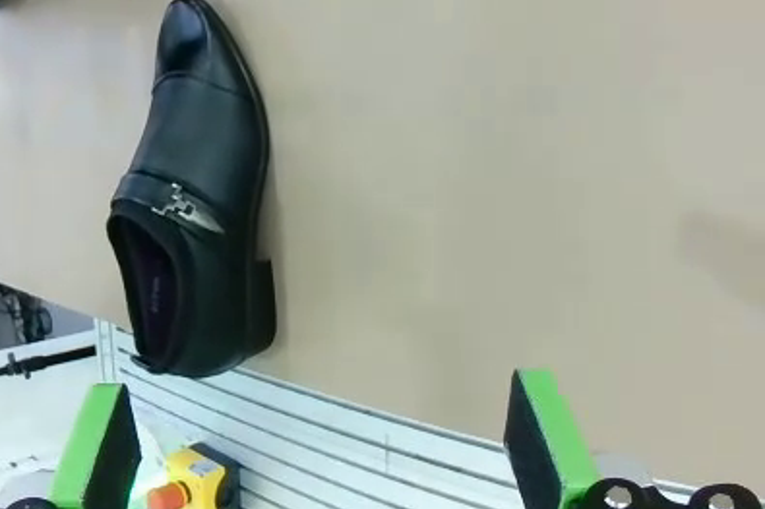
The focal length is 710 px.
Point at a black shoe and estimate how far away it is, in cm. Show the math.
Position in the image: (183, 225)
Edges: (117, 189), (262, 184)
Size in the image = √((262 - 117)² + (189 - 184)²) = 145 px
Physical size ≈ 10.1 cm
Depth = focal length · physical size / size in the image = 710 · 10.1 / 145 = 49.5 cm
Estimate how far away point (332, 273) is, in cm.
46.9
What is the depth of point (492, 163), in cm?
37.9
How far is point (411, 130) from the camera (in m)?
0.414
